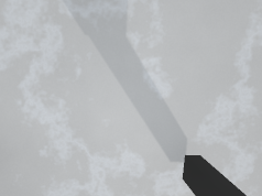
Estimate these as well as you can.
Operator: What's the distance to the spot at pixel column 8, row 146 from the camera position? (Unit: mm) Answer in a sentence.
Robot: From the lens, the spot at pixel column 8, row 146 is about 99 millimetres away.
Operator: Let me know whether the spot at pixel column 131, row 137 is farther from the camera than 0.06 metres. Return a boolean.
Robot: True
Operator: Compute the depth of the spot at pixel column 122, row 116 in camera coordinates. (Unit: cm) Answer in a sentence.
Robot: From the viewpoint of this photo, the spot at pixel column 122, row 116 is 10.8 centimetres away.
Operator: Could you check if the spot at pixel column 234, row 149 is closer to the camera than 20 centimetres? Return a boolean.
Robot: True
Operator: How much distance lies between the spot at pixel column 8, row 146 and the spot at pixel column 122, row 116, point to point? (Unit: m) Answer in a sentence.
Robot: In the real scene, the spot at pixel column 8, row 146 and the spot at pixel column 122, row 116 are separated by 0.062 metres, point to point.
